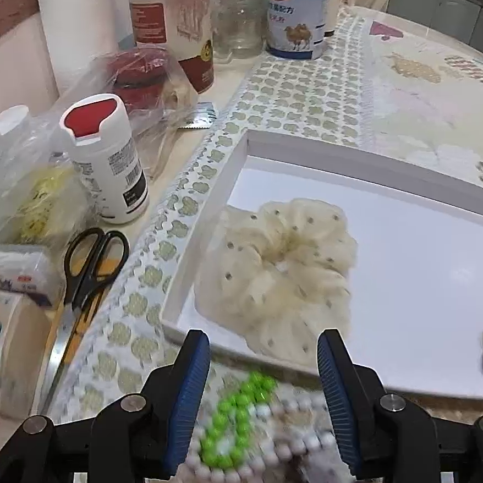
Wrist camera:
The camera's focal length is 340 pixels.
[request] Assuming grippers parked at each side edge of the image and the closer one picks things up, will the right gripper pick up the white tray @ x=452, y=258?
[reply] yes
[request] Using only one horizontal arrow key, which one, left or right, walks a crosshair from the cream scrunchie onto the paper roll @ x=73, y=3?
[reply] left
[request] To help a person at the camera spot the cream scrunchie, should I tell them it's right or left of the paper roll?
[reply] right
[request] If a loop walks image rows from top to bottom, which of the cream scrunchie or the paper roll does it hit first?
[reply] the paper roll
